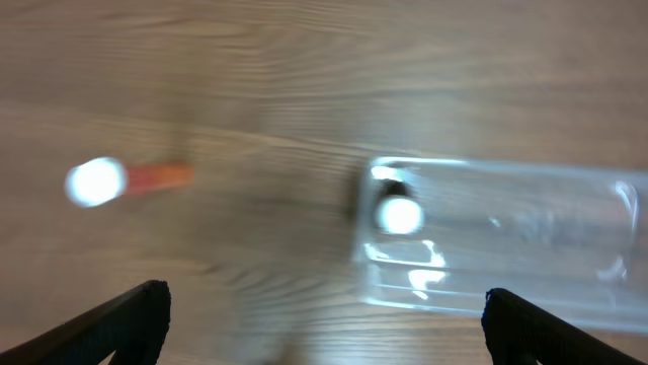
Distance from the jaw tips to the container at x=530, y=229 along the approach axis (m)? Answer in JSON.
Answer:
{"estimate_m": 0.24}
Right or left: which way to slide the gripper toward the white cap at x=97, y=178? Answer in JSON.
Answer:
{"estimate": "left"}
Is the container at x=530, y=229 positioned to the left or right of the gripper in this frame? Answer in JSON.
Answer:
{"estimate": "right"}
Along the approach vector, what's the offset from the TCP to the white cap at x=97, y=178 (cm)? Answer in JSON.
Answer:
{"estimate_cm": 16}
